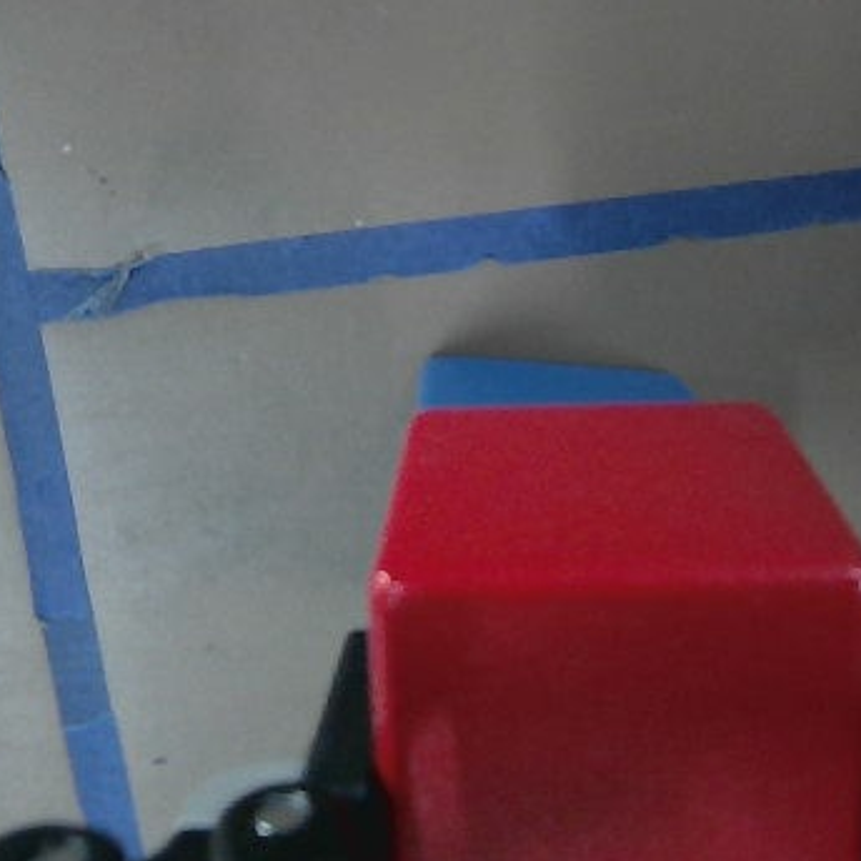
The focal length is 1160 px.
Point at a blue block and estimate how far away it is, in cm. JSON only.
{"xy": [549, 381], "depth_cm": 21.0}
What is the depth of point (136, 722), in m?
0.227
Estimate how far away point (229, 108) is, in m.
0.205
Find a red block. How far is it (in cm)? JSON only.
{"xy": [619, 634], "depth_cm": 11.8}
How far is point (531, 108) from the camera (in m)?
0.208
